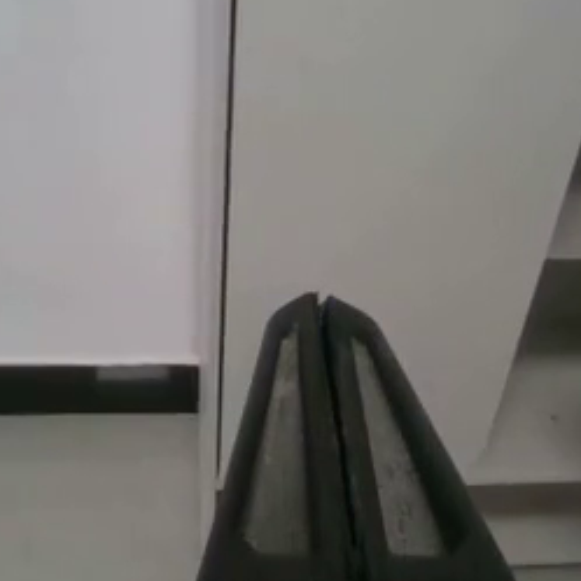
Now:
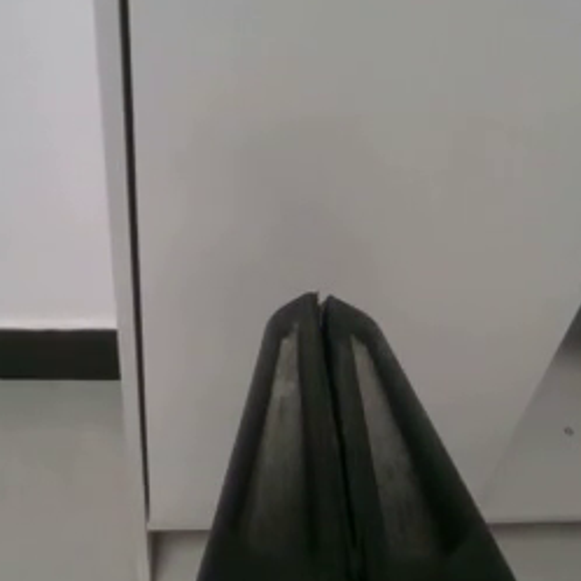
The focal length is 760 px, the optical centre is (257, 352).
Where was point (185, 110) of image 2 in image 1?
[271, 132]
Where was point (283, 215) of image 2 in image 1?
[331, 205]
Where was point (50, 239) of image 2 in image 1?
[125, 284]
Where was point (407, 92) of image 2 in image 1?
[409, 117]
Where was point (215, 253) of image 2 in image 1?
[286, 234]
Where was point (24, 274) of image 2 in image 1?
[103, 315]
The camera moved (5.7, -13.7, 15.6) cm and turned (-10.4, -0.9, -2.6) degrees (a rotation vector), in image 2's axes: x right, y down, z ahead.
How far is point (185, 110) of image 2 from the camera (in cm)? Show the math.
Same point in image 1: (271, 132)
Lens distortion: small
Corrected for the turn = (271, 132) rotated by (10.4, 0.9, 2.6) degrees = (298, -27)
Disparity in y = -27 − 110 = -137 px
Pixels from centre = -27 − 352 = -379 px
Depth = (focal length × move down − pixels from centre × move ahead) ÷ disparity = (760 × (-13.7) − (-379) × 15.6) ÷ (-137) = (-10412 − (-5912.4)) ÷ (-137) = -4499.6 ÷ (-137) = 32.8 cm
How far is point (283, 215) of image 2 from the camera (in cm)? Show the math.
Same point in image 1: (331, 205)
Lens distortion: small
Corrected for the turn = (331, 205) rotated by (10.4, 0.9, 2.6) degrees = (358, 59)
Disparity in y = 59 − 215 = -156 px
Pixels from centre = 59 − 352 = -293 px
Depth = (focal length × move down − pixels from centre × move ahead) ÷ disparity = (760 × (-13.7) − (-293) × 15.6) ÷ (-156) = (-10412 − (-4570.8)) ÷ (-156) = -5841.2 ÷ (-156) = 37.4 cm
